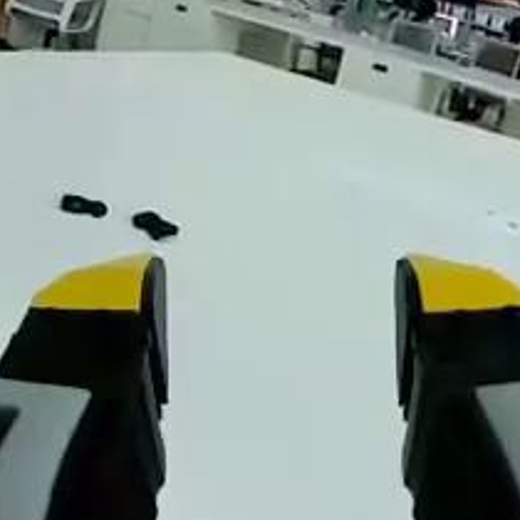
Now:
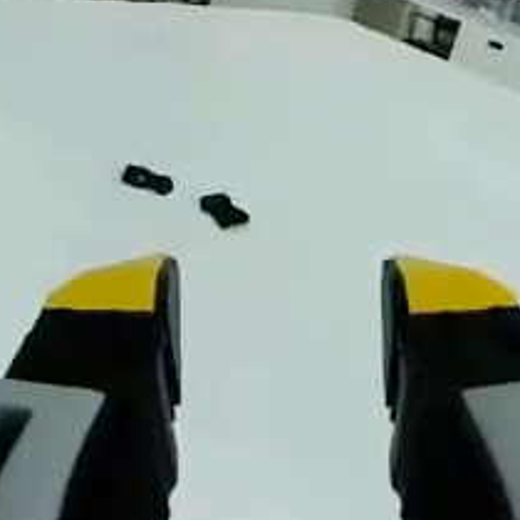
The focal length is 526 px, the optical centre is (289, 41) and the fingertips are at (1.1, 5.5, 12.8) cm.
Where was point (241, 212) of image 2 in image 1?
[171, 225]
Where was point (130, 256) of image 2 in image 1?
[114, 256]
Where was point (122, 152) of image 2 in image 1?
[53, 183]
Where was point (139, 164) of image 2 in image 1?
[74, 193]
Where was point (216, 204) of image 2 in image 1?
[147, 220]
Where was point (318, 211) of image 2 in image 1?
[249, 224]
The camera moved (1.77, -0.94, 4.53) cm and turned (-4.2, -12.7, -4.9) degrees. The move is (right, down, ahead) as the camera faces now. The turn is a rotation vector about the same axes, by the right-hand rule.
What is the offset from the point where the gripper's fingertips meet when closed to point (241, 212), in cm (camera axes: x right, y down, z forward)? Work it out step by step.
Same point in image 1: (171, 225)
Lens distortion: too large to triangulate
Estimated depth ≈ 31.3 cm
Right of the camera ≈ -3.0 cm
Down from the camera ≈ 10.7 cm
From the fingertips = (right, down, depth) − fingertips = (-3.0, 10.7, 31.3) − (1.1, 5.5, 12.8) = (-4.1, 5.2, 18.5) cm
Is that point where the fingertips would close? no
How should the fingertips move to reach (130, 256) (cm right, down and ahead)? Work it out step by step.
Same point in image 1: (114, 256)
Lens distortion: too large to triangulate
Estimated depth ≈ 25.1 cm
Right of the camera ≈ -8.4 cm
Down from the camera ≈ 11.3 cm
From the fingertips = (right, down, depth) − fingertips = (-8.4, 11.3, 25.1) − (1.1, 5.5, 12.8) = (-9.5, 5.8, 12.3) cm
Is that point where the fingertips would close? no
